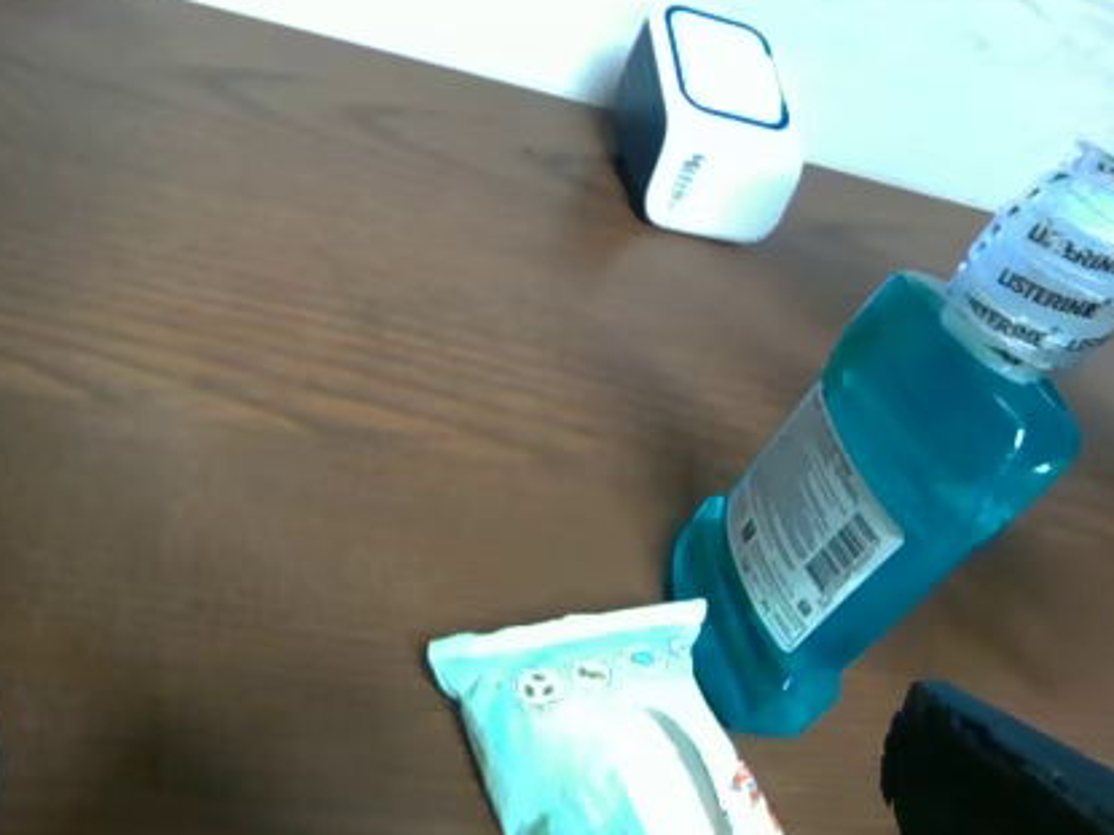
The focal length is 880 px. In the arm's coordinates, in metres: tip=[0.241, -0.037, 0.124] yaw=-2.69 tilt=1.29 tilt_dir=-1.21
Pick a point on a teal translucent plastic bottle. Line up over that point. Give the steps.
Teal translucent plastic bottle: at (954, 433)
Spot straight below the gripper: below the picture
Error right in the picture ~ 0.127 m
Error up in the picture ~ 0.103 m
Picture right, in the arm's axes = (cos(yaw), sin(yaw)) = (cos(-2.69), sin(-2.69)) = (-0.900, -0.436)
Picture up, in the arm's axes = (-sin(yaw), cos(yaw)) = (0.436, -0.900)
Move = error right * picture right + error up * picture up = 0.127 * (-0.900, -0.436) + 0.103 * (0.436, -0.900) = (-0.069, -0.148) m
Target = tip + move = (0.241, -0.037) + (-0.069, -0.148) = (0.172, -0.185) m
Length of the move = sqrt((-0.069)**2 + (-0.148)**2) = 0.163 m
Already lined up (within 0.02 m)? 0.163 >= 0.02, so no
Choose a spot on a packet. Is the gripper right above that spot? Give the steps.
Packet: at (637, 822)
Spot straight below the gripper: below the picture
Error right in the picture ~ 0.076 m
Error up in the picture ~ 0.040 m
Picture right, in the arm's axes = (cos(yaw), sin(yaw)) = (cos(-2.69), sin(-2.69)) = (-0.900, -0.436)
Picture up, in the arm's axes = (-sin(yaw), cos(yaw)) = (0.436, -0.900)
Move = error right * picture right + error up * picture up = 0.076 * (-0.900, -0.436) + 0.040 * (0.436, -0.900) = (-0.051, -0.069) m
Target = tip + move = (0.241, -0.037) + (-0.051, -0.069) = (0.190, -0.106) m
Length of the move = sqrt((-0.051)**2 + (-0.069)**2) = 0.086 m
Lined up (within 0.02 m)? 0.086 >= 0.02, so no
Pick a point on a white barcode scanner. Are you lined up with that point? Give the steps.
White barcode scanner: at (704, 122)
Spot straight below the gripper: below the picture
Error right in the picture ~ 0.150 m
Error up in the picture ~ 0.397 m
Picture right, in the arm's axes = (cos(yaw), sin(yaw)) = (cos(-2.69), sin(-2.69)) = (-0.900, -0.436)
Picture up, in the arm's axes = (-sin(yaw), cos(yaw)) = (0.436, -0.900)
Move = error right * picture right + error up * picture up = 0.150 * (-0.900, -0.436) + 0.397 * (0.436, -0.900) = (0.038, -0.423) m
Target = tip + move = (0.241, -0.037) + (0.038, -0.423) = (0.279, -0.460) m
Length of the move = sqrt(0.038**2 + (-0.423)**2) = 0.425 m
Lined up (within 0.02 m)? 0.425 >= 0.02, so no
